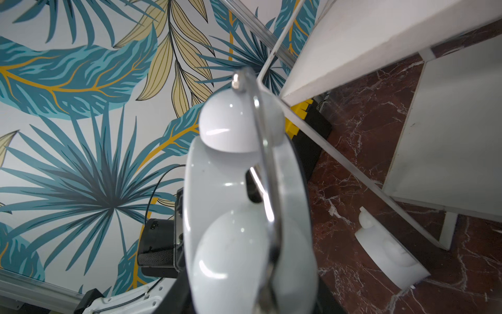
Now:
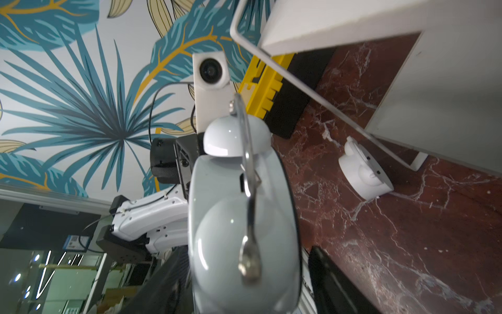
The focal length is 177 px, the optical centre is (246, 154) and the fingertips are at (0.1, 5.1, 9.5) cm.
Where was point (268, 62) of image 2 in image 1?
[286, 111]
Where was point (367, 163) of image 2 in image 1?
[391, 235]
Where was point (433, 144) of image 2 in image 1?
[464, 203]
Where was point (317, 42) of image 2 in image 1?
[342, 76]
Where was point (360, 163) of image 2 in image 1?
[383, 235]
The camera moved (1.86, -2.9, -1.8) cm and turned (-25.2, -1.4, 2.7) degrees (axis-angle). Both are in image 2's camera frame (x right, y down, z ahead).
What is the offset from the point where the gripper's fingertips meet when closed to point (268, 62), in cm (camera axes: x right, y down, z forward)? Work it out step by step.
In image 1: (286, 111)
Lens distortion: small
Corrected for the turn = (286, 111) rotated by (25.2, 1.4, -2.7) degrees = (297, 8)
Disparity in y = 8 - 62 = -54 px
Pixels from centre = 8 - 154 = -146 px
Depth = (focal length × move down - pixels from centre × move ahead) / disparity = (177 × (-2.9) - (-146) × (-1.8)) / (-54) = (-513.3 - 262.8) / (-54) = -776.1 / (-54) = 14.4 cm
Right of the camera ≈ 1.7 cm
Down from the camera ≈ -7.0 cm
Offset = (right, down, depth) - fingertips = (1.7, -7.0, 14.4) - (0.1, 5.1, 9.5) = (1.6, -12.1, 4.9) cm
Would the fingertips close on that exact spot? no
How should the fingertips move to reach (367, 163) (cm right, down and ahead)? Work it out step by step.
In image 1: (391, 235)
Lens distortion: small, but non-square pixels can throw off triangulation
Depth ≈ 27.1 cm
Right of the camera ≈ 18.5 cm
Down from the camera ≈ 1.2 cm
Offset = (right, down, depth) - fingertips = (18.5, 1.2, 27.1) - (0.1, 5.1, 9.5) = (18.4, -3.9, 17.6) cm
Would the fingertips close on that exact spot? no
